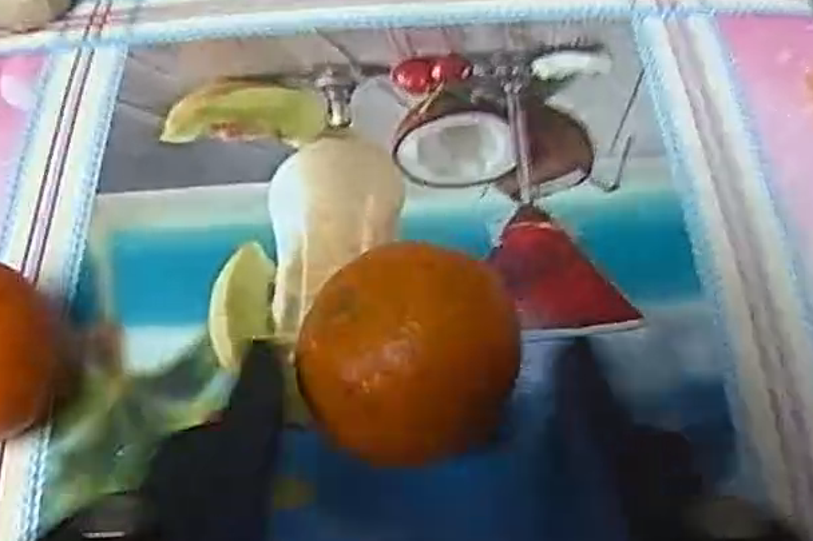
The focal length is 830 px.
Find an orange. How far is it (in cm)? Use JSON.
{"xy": [408, 354], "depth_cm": 11.0}
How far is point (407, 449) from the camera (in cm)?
11.3
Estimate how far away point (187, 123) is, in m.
0.178
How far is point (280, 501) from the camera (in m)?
0.126
